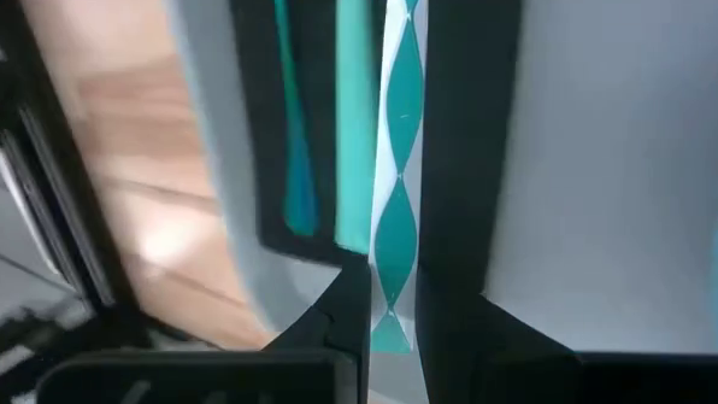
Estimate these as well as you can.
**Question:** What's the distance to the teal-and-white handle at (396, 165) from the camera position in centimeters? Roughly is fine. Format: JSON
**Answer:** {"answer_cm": 10}

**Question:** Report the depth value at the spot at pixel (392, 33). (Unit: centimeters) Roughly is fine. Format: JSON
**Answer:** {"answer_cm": 9}

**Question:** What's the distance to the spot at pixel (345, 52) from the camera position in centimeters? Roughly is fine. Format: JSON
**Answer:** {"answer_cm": 14}

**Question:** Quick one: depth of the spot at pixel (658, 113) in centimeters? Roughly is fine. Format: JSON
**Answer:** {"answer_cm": 12}

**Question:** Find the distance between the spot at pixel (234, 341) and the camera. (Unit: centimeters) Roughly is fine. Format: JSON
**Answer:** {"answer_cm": 31}

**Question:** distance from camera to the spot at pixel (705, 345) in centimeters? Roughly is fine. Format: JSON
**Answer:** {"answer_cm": 14}

